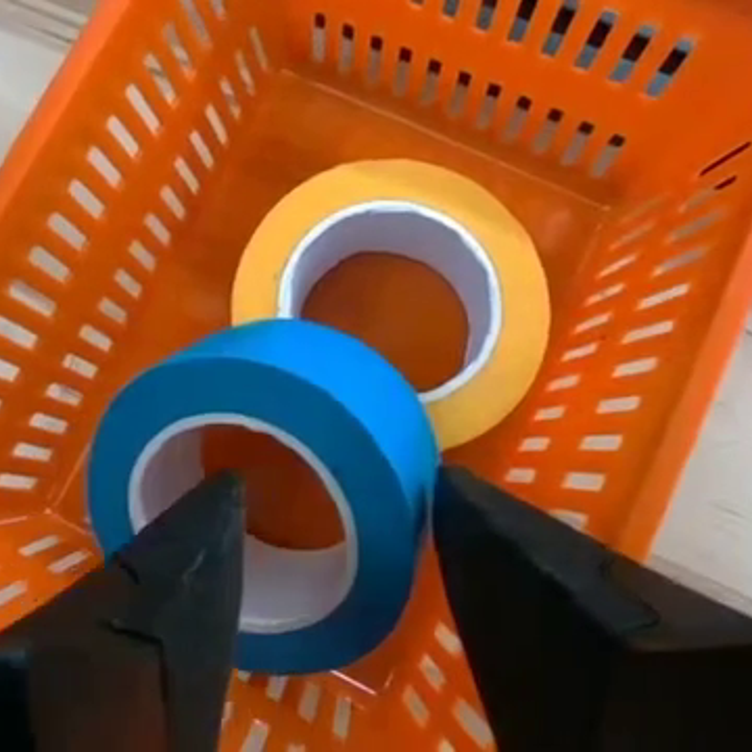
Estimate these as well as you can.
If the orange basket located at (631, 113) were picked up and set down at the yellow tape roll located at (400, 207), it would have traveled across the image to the left.
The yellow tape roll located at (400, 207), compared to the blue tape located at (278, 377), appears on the right side in the image.
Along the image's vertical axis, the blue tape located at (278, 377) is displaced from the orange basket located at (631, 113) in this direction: down.
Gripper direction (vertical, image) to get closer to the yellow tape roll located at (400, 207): up.
